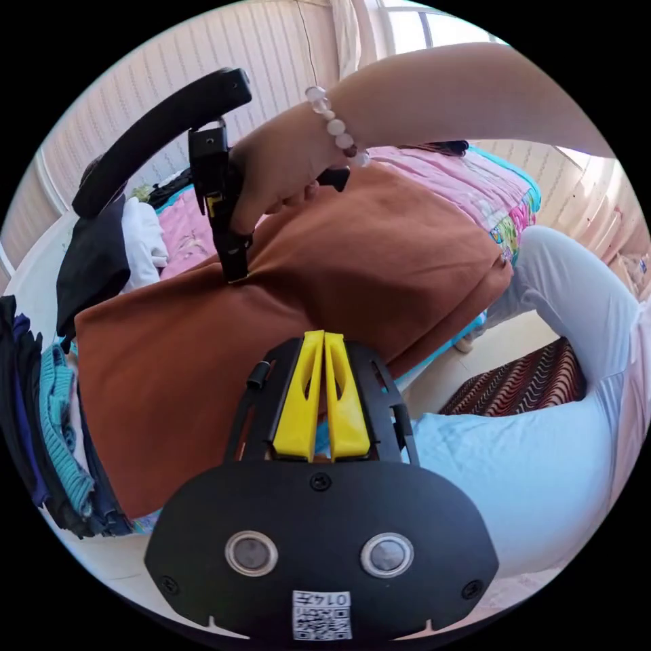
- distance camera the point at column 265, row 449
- Estimated at 58 millimetres.
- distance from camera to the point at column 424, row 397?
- Depth: 770 millimetres.
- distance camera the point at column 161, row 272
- Approximately 308 millimetres.
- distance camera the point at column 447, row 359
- I'd say 824 millimetres.
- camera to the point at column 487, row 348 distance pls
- The depth is 820 millimetres.
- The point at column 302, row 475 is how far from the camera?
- The point at column 302, row 475 sits about 47 millimetres away.
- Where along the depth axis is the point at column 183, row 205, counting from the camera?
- About 462 millimetres.
